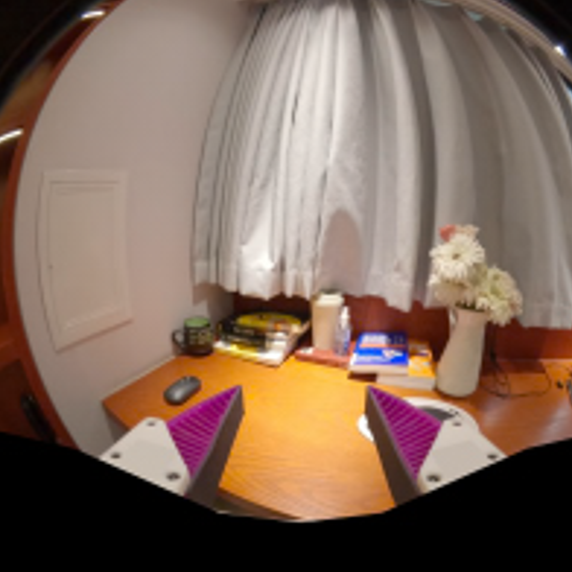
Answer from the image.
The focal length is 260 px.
nearest pick (the bench at (x=296, y=433), pixel (x=272, y=191)): the bench at (x=296, y=433)
nearest pick (pixel (x=433, y=185), the vase at (x=462, y=348)): the vase at (x=462, y=348)
nearest pick (pixel (x=307, y=442), pixel (x=229, y=240)): pixel (x=307, y=442)
nearest pick (pixel (x=456, y=357), pixel (x=199, y=293)): pixel (x=456, y=357)
est. distance the vase at (x=462, y=348) to the bench at (x=296, y=433): 16 in
camera range to pixel (x=159, y=372): 24 in
